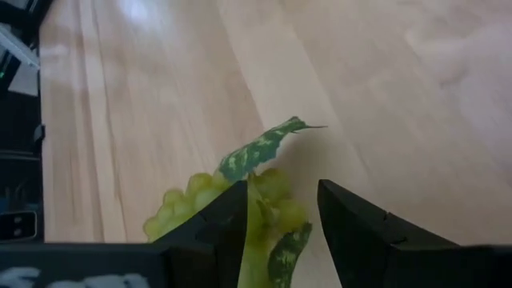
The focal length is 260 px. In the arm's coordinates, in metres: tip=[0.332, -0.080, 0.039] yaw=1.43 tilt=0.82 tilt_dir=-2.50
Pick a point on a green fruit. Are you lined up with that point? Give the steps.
Green fruit: pixel (273, 185)
Spot straight below the gripper: (326, 190)
Error right in the image ≈ -0.014 m
Error up in the image ≈ 0.002 m
Image right, in the arm's axes = (cos(yaw), sin(yaw)) = (cos(1.43), sin(1.43)) = (0.140, 0.990)
Image up, in the arm's axes = (-sin(yaw), cos(yaw)) = (-0.990, 0.140)
Move = error right × image right + error up × image up = -0.014 × (0.140, 0.990) + 0.002 × (-0.990, 0.140) = (-0.004, -0.014) m
Target = tip + move = (0.332, -0.080) + (-0.004, -0.014) = (0.328, -0.094) m
Length of the move = √((-0.004)² + (-0.014)²) = 0.015 m
Lined up (within 0.02 m)? 0.015 < 0.02, so yes
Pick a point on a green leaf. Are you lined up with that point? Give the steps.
Green leaf: pixel (282, 251)
Spot straight below the gripper: (326, 190)
Error right in the image ≈ -0.003 m
Error up in the image ≈ -0.027 m
Image right, in the arm's axes = (cos(yaw), sin(yaw)) = (cos(1.43), sin(1.43)) = (0.140, 0.990)
Image up, in the arm's axes = (-sin(yaw), cos(yaw)) = (-0.990, 0.140)
Move = error right × image right + error up × image up = -0.003 × (0.140, 0.990) + (-0.027) × (-0.990, 0.140) = (0.026, -0.007) m
Target = tip + move = (0.332, -0.080) + (0.026, -0.007) = (0.358, -0.087) m
Length of the move = √(0.026² + (-0.007)²) = 0.027 m
Lined up (within 0.02 m)? 0.027 ≥ 0.02, so no
